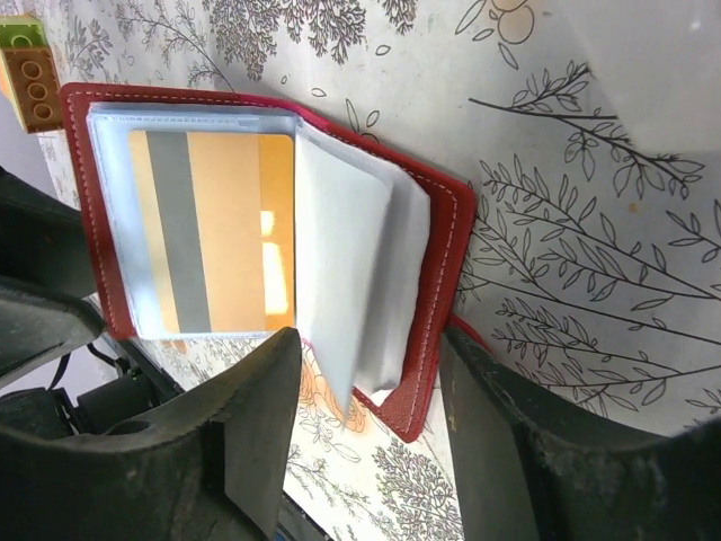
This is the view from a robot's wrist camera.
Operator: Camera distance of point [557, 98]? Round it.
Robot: 10 centimeters
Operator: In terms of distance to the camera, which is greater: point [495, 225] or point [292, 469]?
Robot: Point [292, 469]
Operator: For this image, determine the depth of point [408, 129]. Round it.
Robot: 14 centimeters
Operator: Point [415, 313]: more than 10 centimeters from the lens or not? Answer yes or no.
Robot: Yes
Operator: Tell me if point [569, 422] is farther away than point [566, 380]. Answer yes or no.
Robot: No
